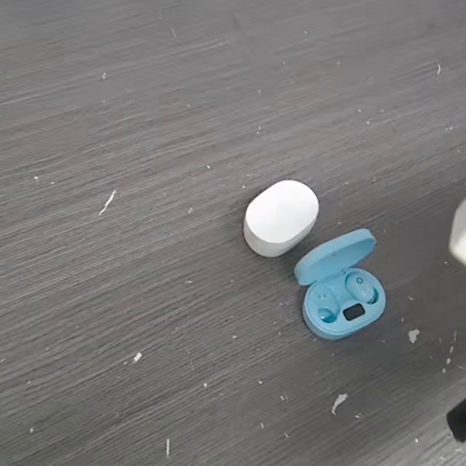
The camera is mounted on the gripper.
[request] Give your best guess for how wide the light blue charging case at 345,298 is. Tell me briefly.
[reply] Roughly 1.9 inches.
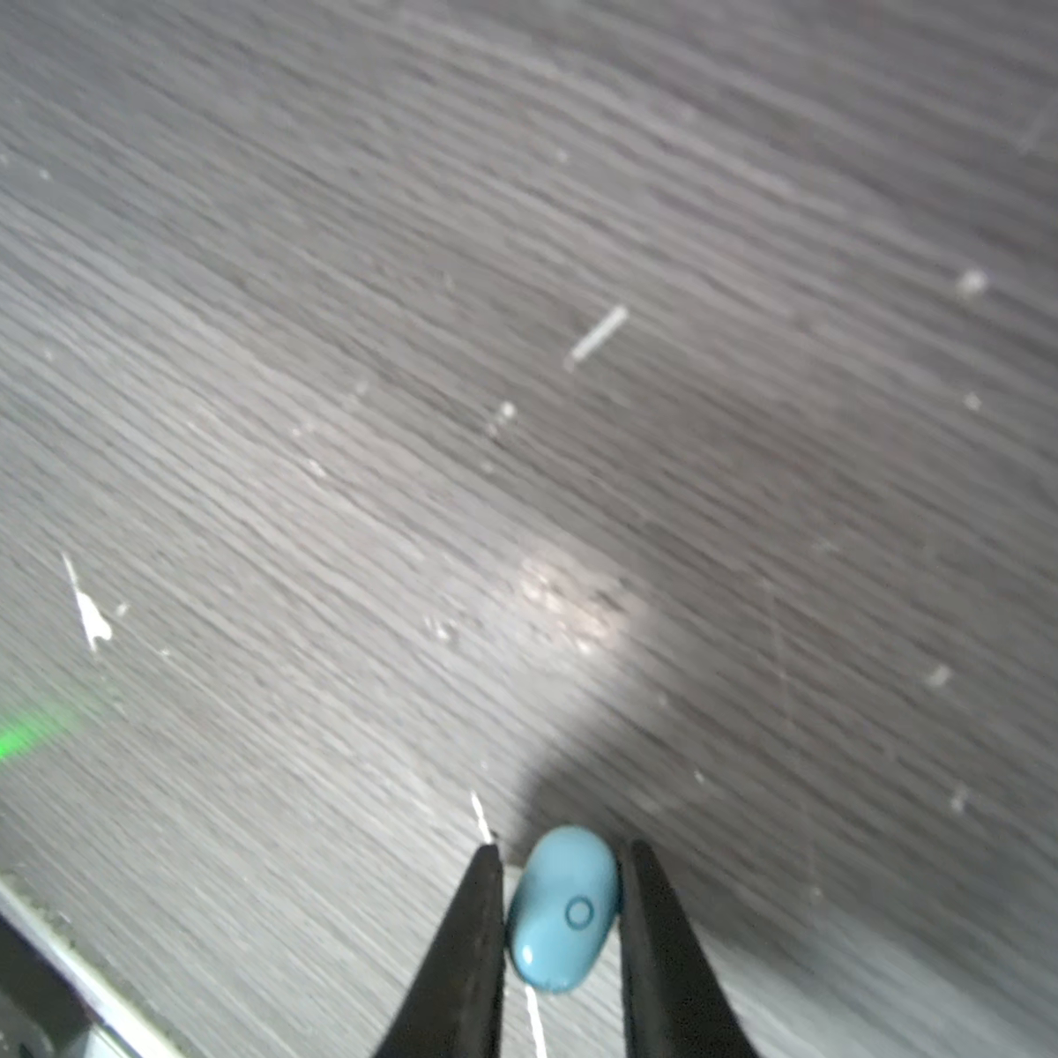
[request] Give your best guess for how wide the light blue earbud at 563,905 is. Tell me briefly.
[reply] Roughly 0.6 inches.
